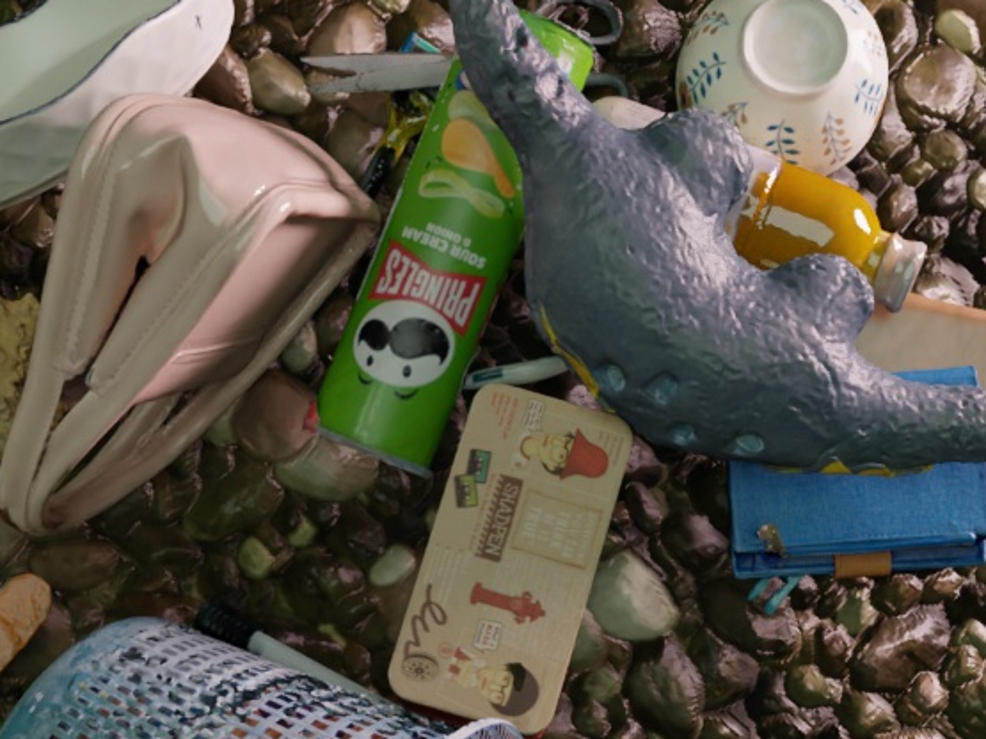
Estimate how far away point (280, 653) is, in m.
0.849
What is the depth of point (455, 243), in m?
0.796
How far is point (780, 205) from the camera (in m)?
0.807
